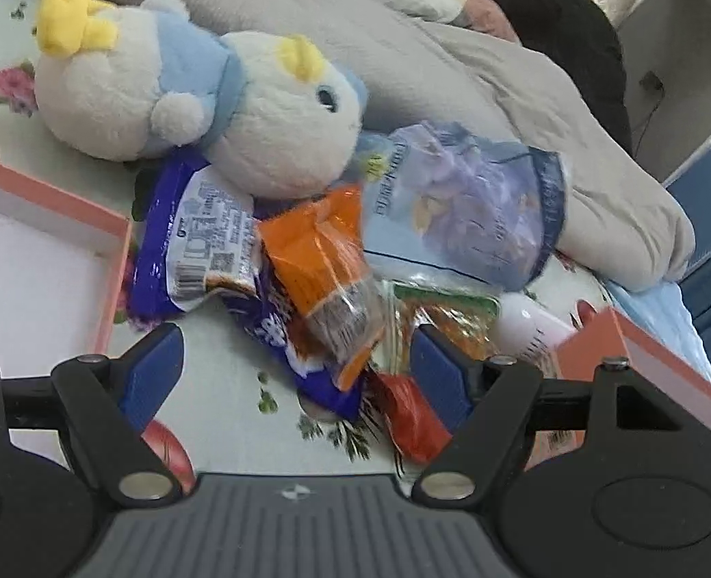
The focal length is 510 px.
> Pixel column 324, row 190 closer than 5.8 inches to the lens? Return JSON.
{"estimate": false}
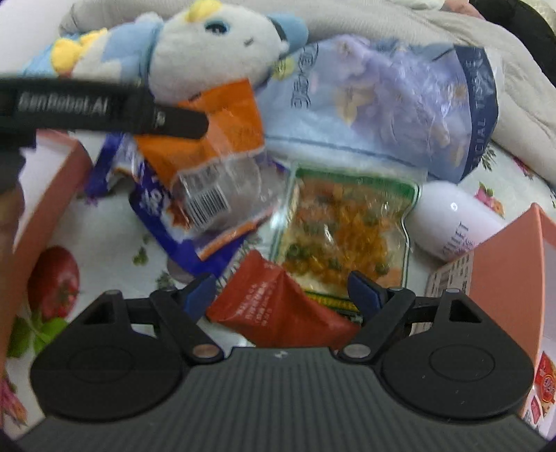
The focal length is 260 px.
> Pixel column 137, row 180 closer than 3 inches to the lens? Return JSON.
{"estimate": false}
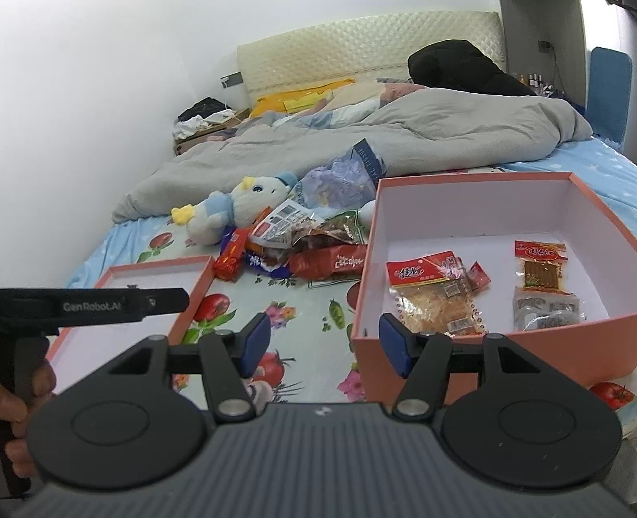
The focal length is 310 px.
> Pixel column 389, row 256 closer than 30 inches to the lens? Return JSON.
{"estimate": true}
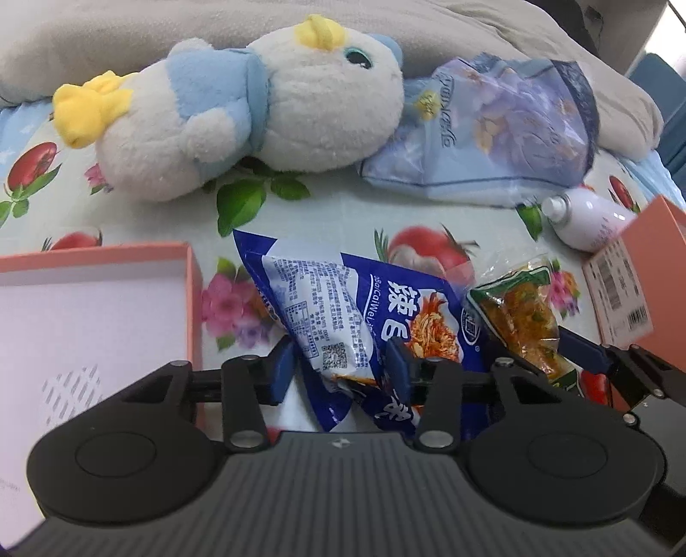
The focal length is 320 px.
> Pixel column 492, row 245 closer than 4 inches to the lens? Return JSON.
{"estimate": false}
